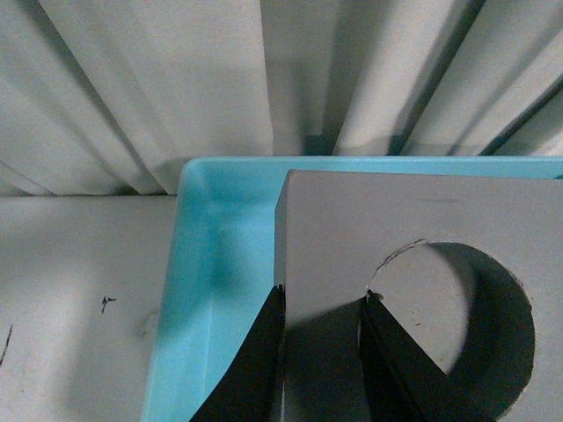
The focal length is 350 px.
Euclidean distance the cube at (413,229) to point (485,37): 16 centimetres
lens-to-point (193,128) distance: 25 centimetres
further back: the cube at (413,229) or point (348,143): point (348,143)
dist point (193,128) to point (471,364): 21 centimetres
real distance point (521,46) to point (348,143): 12 centimetres
viewer distance to point (471,364): 10 centimetres
range to point (446,259): 11 centimetres
